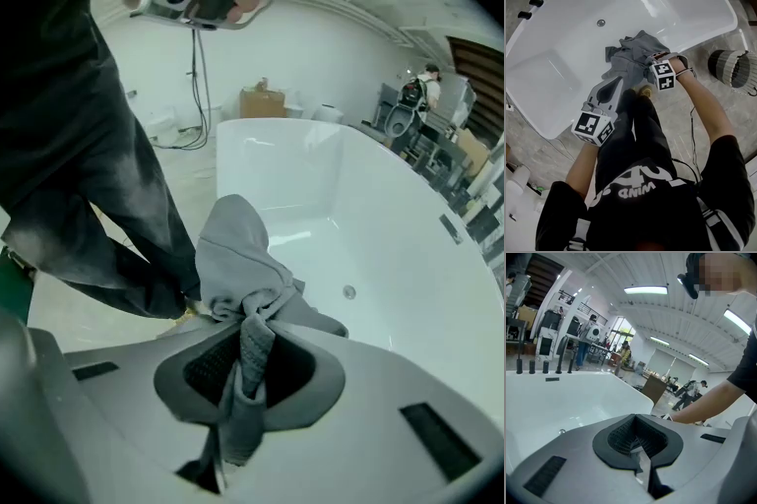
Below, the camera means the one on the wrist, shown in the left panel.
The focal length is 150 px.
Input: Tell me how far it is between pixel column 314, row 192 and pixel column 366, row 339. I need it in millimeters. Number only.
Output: 790
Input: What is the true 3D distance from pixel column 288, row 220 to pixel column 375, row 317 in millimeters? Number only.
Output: 678
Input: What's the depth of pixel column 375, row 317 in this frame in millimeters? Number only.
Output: 536
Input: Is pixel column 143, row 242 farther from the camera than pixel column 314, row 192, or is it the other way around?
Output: pixel column 314, row 192
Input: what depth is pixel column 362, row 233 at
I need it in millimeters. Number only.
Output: 640
